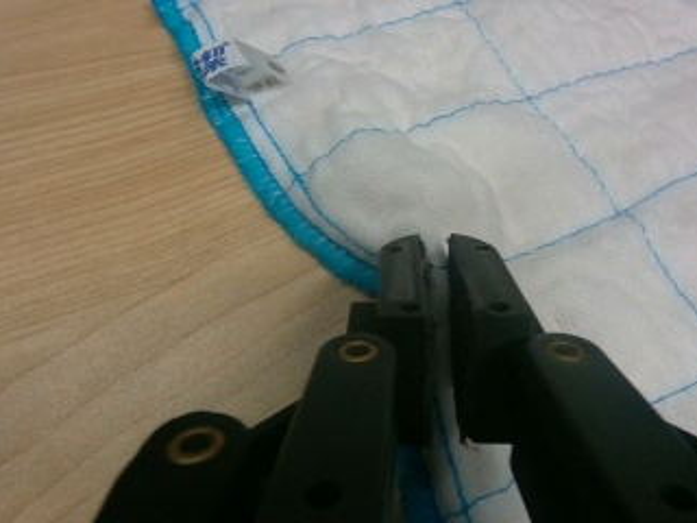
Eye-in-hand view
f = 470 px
To set a cup down right next to the cloth seen at (613,136), which side of the image should it go on, right or left?
right
When the cloth seen at (613,136) is dragged toward the photo's centre, which side of it trails, right or left?
right
